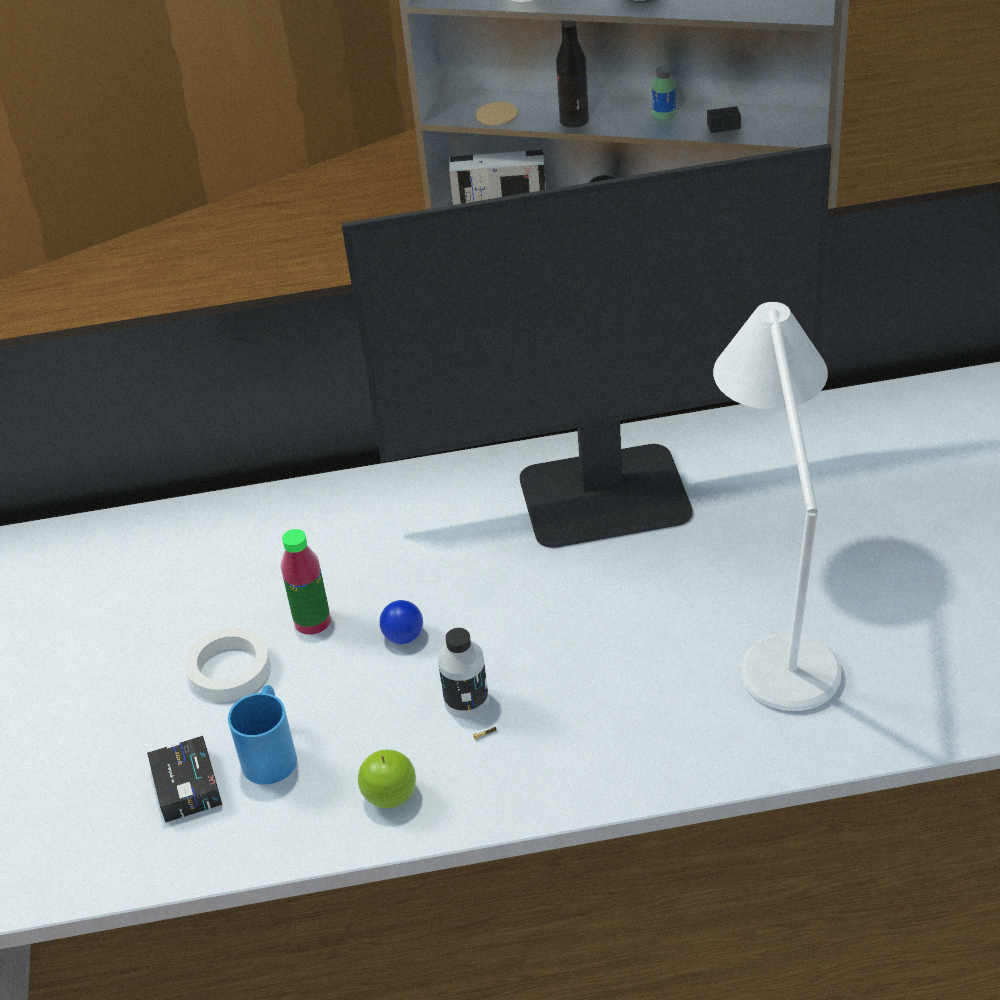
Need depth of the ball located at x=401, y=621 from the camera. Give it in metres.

2.16 meters

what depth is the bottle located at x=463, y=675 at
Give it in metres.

2.05 meters

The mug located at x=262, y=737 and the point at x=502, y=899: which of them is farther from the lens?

The point at x=502, y=899

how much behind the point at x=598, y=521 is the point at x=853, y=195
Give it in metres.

1.85 meters

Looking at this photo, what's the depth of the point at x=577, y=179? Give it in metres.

3.72 meters

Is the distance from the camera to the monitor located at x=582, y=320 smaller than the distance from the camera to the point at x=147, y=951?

Yes

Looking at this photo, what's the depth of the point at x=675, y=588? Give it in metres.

2.24 meters

